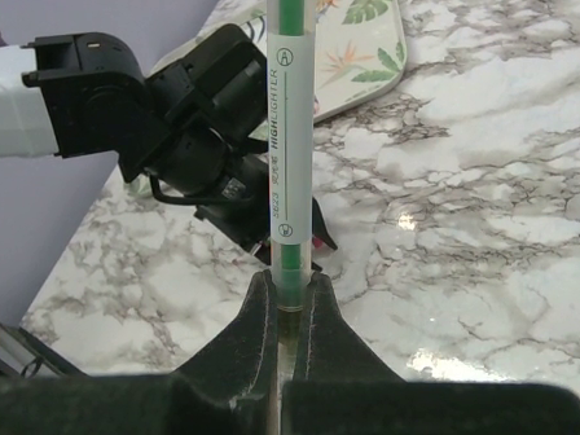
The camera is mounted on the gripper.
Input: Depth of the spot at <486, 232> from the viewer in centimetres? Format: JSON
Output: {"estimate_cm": 42.9}
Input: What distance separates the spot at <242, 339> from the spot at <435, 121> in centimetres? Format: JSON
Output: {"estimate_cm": 47.0}
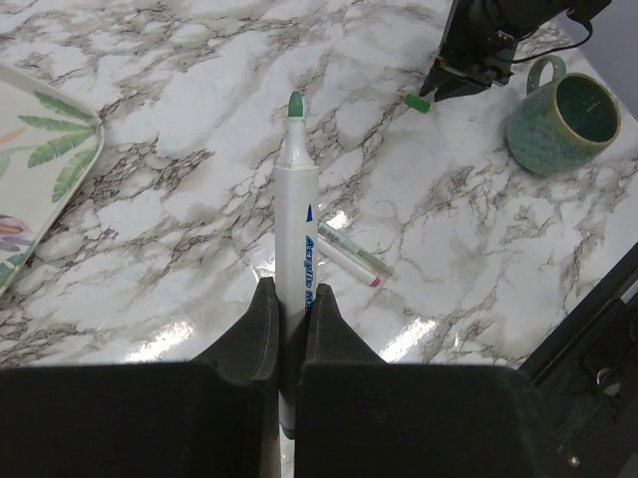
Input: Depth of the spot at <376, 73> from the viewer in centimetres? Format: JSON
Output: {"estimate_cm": 48.1}
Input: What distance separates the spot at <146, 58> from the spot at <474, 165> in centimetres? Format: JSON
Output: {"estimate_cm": 39.5}
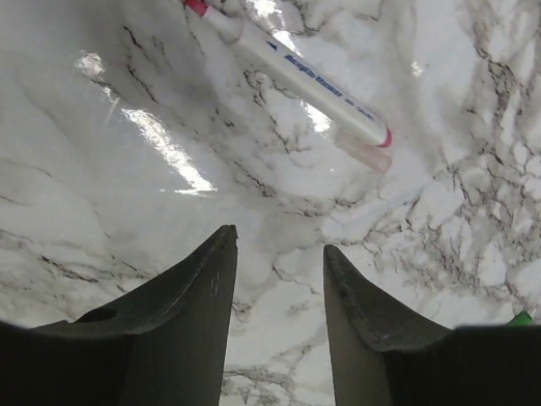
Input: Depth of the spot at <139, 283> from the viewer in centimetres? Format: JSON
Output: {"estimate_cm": 22.4}
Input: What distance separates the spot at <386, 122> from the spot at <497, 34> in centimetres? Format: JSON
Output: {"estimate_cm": 6.6}
